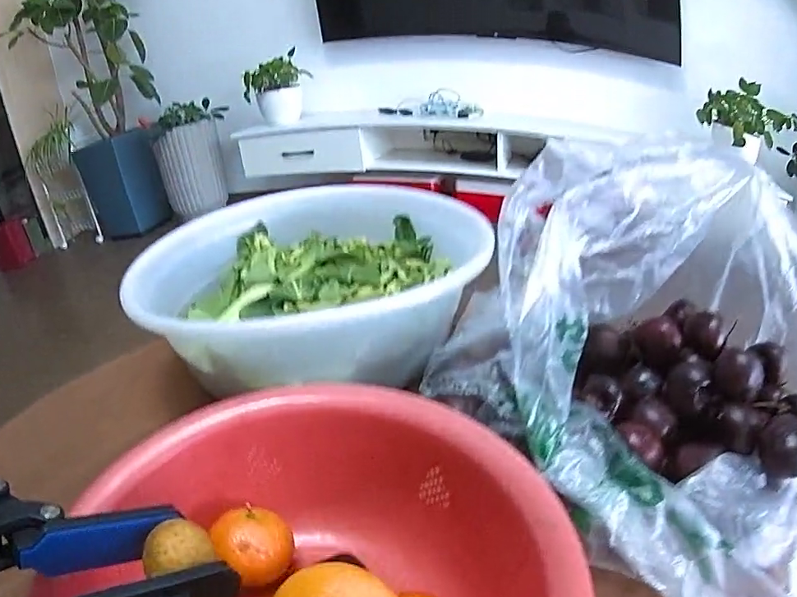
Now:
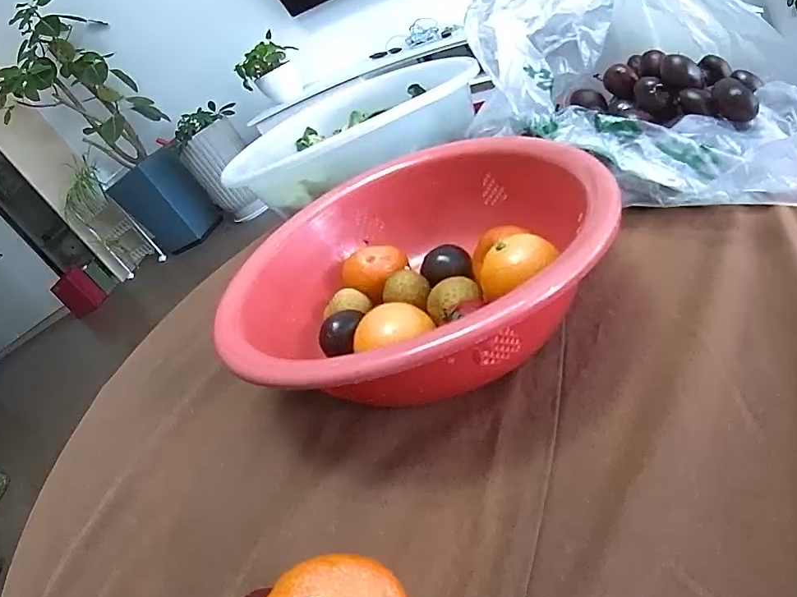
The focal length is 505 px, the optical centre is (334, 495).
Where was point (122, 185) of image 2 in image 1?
[89, 152]
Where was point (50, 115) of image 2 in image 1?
[54, 54]
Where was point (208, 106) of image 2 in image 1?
[201, 102]
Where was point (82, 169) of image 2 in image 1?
[59, 121]
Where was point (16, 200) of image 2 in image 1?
out of view
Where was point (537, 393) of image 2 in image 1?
out of view
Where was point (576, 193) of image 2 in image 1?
out of view
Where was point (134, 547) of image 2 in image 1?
out of view
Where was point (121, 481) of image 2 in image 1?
out of view
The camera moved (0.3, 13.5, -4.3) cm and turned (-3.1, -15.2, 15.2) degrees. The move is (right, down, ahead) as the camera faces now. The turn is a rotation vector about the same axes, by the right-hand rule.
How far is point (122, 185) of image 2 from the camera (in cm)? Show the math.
Same point in image 1: (89, 152)
Lens distortion: too large to triangulate
Depth by eye ≈ 195.5 cm
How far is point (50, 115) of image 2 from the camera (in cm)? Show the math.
Same point in image 1: (54, 54)
Lens distortion: too large to triangulate
Depth by eye ≈ 190.5 cm
